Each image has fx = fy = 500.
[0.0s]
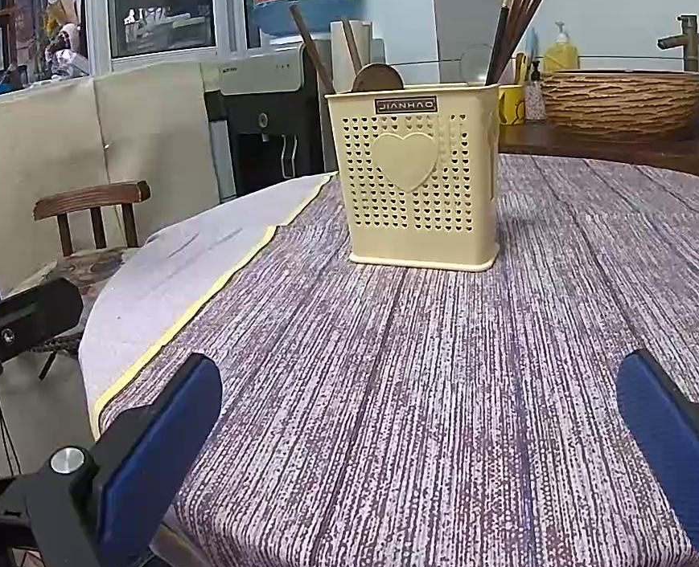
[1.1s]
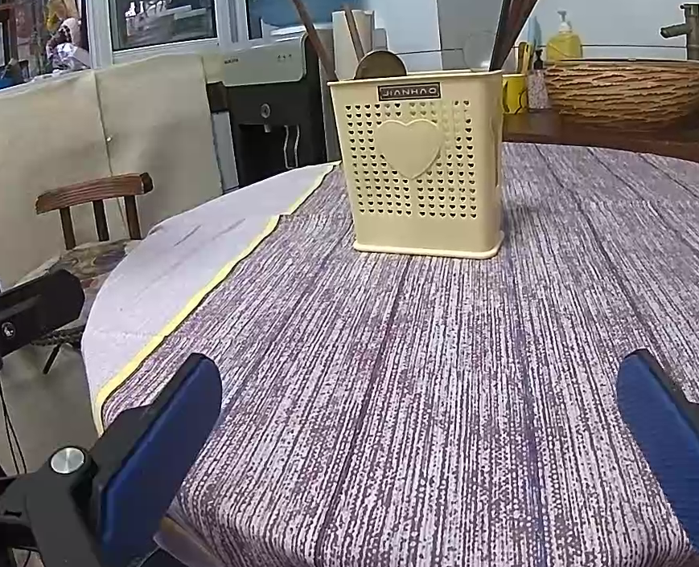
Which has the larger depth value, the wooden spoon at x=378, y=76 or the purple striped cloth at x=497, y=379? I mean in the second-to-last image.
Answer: the wooden spoon
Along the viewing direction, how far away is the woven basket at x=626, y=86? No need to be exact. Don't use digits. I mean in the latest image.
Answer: seventy-five centimetres
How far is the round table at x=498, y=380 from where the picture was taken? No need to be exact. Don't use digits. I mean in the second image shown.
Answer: twenty-six centimetres
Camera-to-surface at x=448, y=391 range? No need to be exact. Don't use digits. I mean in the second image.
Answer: twenty-six centimetres
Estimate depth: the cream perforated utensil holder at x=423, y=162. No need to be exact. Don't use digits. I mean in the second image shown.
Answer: thirty-nine centimetres
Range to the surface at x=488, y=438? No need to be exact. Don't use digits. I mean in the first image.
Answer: twenty-three centimetres
